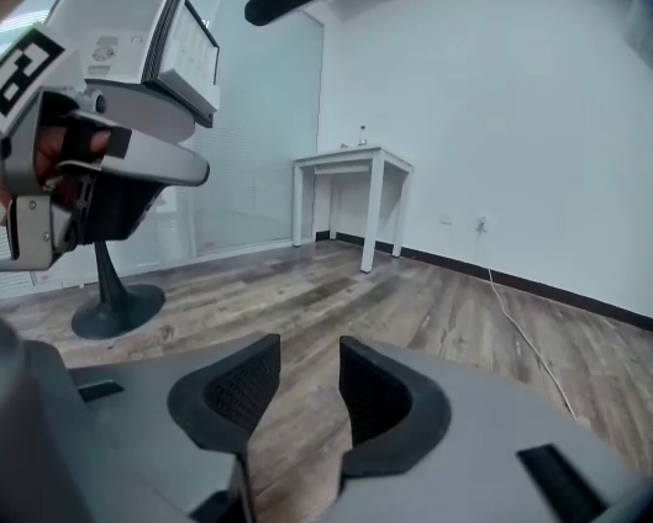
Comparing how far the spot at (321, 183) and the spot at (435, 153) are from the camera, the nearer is the spot at (435, 153).
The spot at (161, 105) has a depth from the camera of 0.281 m.
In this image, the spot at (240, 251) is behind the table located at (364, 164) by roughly 0.252 m.
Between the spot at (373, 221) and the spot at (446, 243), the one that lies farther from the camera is the spot at (446, 243).
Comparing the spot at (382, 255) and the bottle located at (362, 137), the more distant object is the spot at (382, 255).
